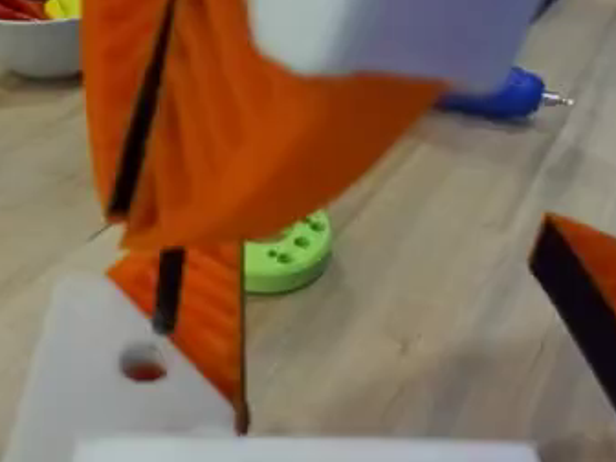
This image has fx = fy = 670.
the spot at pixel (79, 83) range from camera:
24.1 in
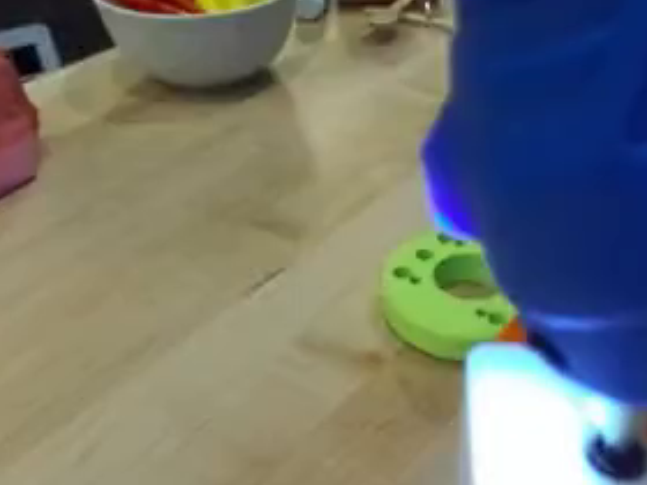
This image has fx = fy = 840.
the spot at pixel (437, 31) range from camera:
28.8 in
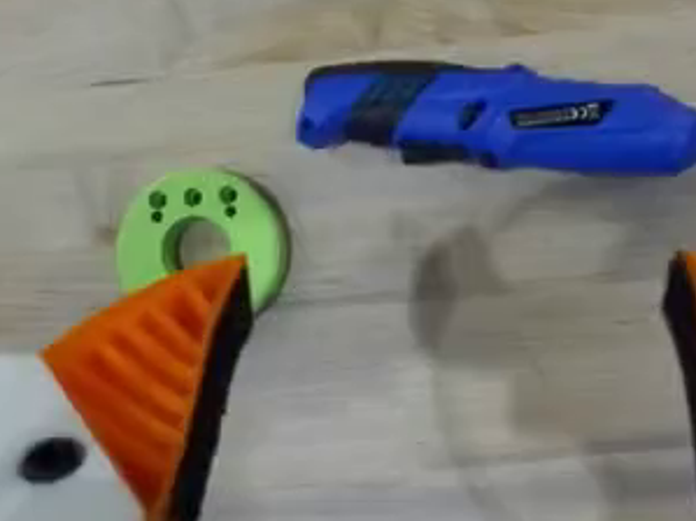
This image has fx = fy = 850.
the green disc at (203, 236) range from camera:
18.8 in
